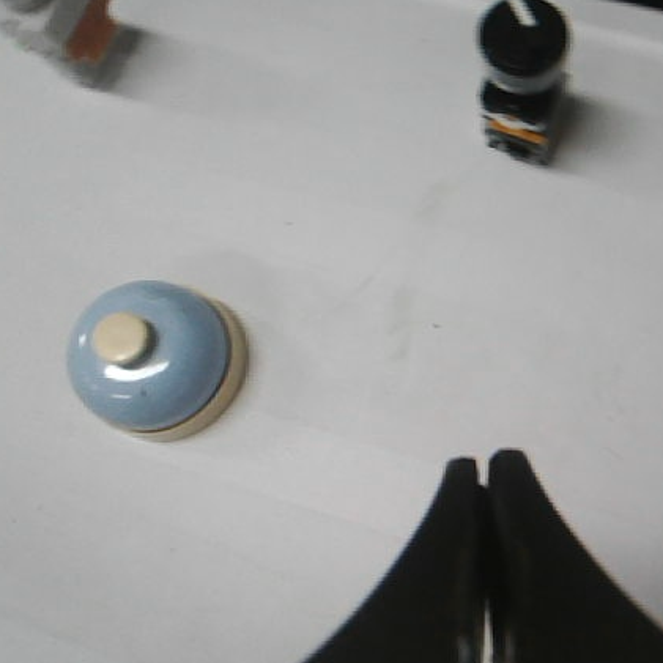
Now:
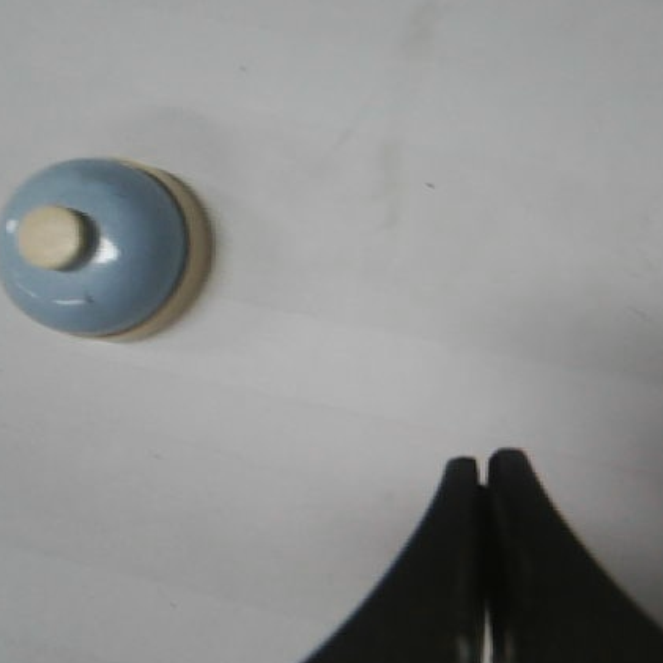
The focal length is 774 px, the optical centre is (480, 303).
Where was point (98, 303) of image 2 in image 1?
[148, 400]
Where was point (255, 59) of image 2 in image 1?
[305, 217]
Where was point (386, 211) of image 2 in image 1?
[398, 345]
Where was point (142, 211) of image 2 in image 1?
[197, 326]
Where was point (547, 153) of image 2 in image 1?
[536, 307]
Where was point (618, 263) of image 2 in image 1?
[592, 403]
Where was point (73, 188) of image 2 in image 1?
[143, 301]
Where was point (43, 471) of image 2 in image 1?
[64, 553]
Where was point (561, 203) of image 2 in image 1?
[546, 349]
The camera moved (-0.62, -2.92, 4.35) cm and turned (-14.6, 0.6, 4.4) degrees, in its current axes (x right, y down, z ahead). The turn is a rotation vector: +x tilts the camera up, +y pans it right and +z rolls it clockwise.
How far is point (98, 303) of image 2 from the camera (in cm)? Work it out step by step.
In image 1: (148, 400)
Lens distortion: small
Without the rotation = (148, 400) rotated by (14.6, -0.6, -4.4) degrees = (140, 228)
Parallax in y = 228 − 303 = -75 px
Pixels from centre = 228 − 303 = -75 px
Depth = (focal length × move down − pixels from centre × move ahead) / parallax = (774 × (-2.92) − (-75) × 4.35) / (-75) = (-2260.08 − (-326.25)) / (-75) = -1933.83 / (-75) = 25.8 cm
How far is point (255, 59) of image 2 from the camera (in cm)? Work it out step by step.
In image 1: (305, 217)
Lens distortion: small
Without the rotation = (305, 217) rotated by (14.6, -0.6, -4.4) degrees = (271, 22)
Parallax in y = 22 − 59 = -37 px
Pixels from centre = 22 − 303 = -281 px
Depth = (focal length × move down − pixels from centre × move ahead) / parallax = (774 × (-2.92) − (-281) × 4.35) / (-37) = (-2260.08 − (-1222.35)) / (-37) = -1037.73 / (-37) = 28.0 cm
